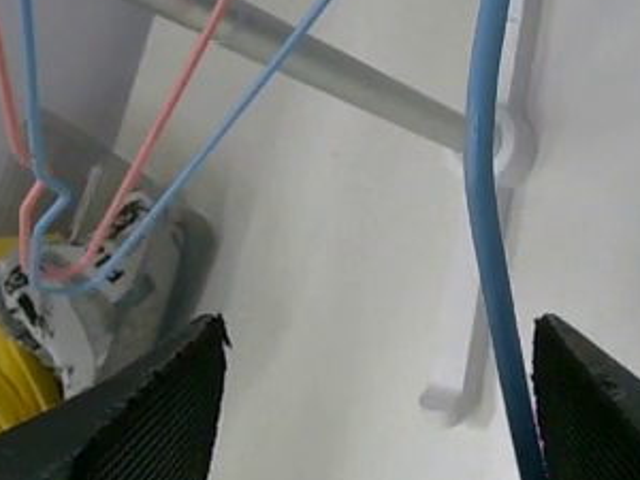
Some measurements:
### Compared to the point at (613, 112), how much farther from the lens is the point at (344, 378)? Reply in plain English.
It's 0.124 metres farther away.

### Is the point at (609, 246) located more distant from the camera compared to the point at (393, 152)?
no

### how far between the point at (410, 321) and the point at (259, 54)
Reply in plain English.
Best guess: 0.265 metres.

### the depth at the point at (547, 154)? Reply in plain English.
The camera is 0.539 metres from the point at (547, 154).

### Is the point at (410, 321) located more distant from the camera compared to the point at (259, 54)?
yes

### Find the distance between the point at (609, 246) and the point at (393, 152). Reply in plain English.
Roughly 0.199 metres in a straight line.

